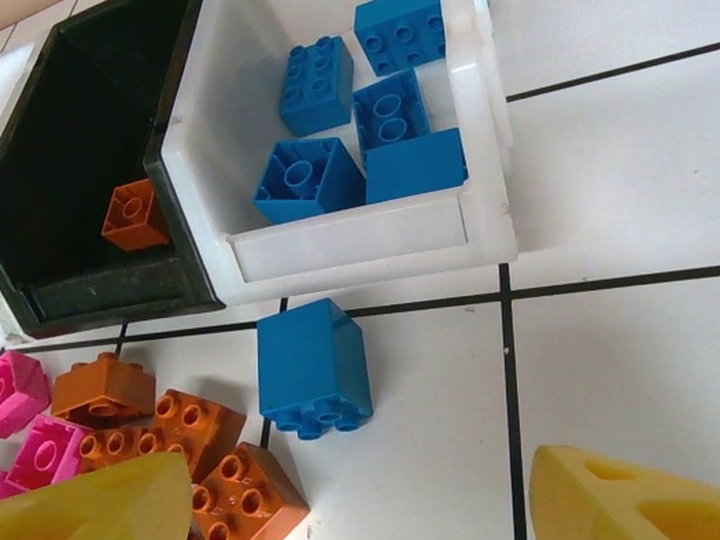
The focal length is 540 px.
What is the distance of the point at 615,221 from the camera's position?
0.205 metres

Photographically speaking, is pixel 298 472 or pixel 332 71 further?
pixel 332 71

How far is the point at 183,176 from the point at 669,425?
0.614 feet

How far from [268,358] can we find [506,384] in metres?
0.087

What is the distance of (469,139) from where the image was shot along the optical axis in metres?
0.173

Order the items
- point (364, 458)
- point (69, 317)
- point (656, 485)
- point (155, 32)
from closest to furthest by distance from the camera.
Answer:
point (656, 485) → point (364, 458) → point (69, 317) → point (155, 32)

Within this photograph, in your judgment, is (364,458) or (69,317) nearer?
(364,458)

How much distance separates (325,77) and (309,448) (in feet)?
0.599

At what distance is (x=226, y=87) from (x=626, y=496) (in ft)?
0.726

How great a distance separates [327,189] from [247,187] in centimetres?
4.4

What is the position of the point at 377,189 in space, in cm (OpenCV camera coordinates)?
(0.7, -3.1, 21.1)

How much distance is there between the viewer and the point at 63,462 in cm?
22.7

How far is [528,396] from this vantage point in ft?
0.614

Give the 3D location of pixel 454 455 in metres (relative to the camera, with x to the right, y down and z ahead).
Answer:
(0.033, 0.065, 0.188)

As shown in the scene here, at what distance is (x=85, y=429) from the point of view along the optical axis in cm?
24.0

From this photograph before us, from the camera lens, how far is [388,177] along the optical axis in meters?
0.213

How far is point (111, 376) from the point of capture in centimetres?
23.3

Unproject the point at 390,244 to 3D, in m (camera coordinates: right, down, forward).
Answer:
(0.011, -0.009, 0.195)

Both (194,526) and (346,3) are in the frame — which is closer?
(194,526)

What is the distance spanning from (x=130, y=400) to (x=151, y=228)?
0.091 metres

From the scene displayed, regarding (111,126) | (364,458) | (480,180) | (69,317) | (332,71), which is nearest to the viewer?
(480,180)

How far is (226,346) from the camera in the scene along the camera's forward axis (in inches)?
9.91

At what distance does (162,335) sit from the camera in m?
0.272
